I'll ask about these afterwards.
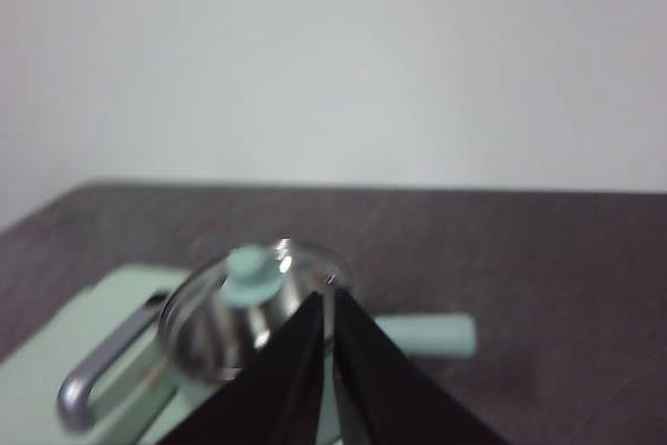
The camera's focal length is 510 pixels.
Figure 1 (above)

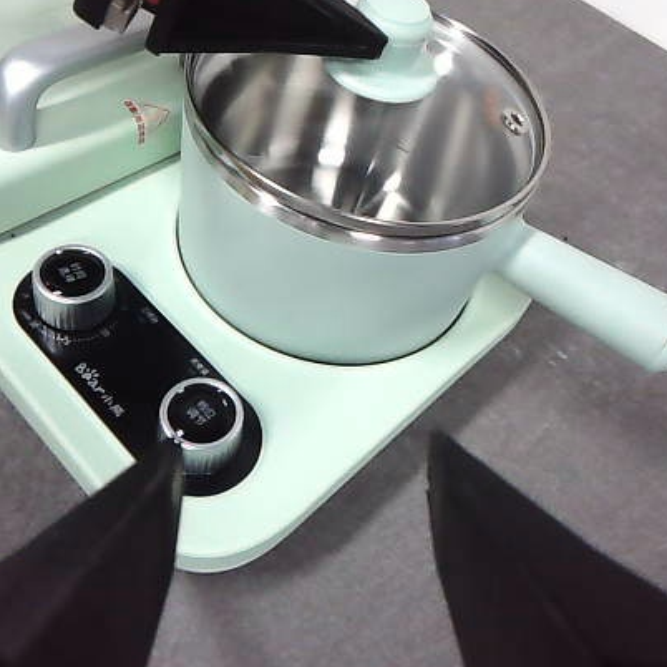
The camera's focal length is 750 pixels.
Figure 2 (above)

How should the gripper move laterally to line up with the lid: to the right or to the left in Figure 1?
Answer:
left
